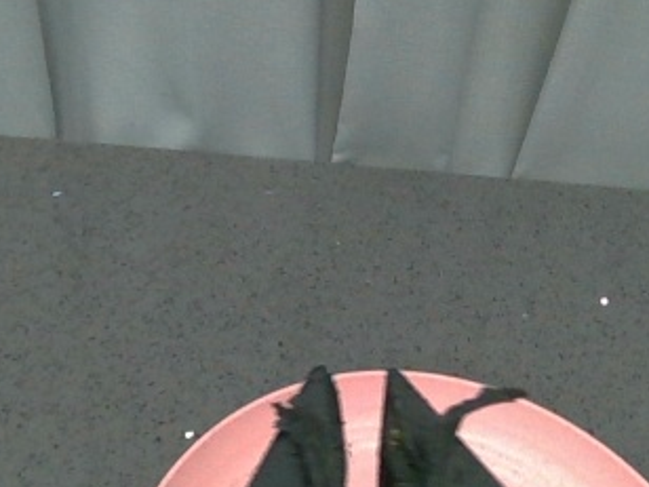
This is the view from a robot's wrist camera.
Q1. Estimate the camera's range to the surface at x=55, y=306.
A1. 0.464 m

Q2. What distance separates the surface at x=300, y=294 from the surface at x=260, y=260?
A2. 0.038 m

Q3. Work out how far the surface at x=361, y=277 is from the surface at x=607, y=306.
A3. 0.146 m

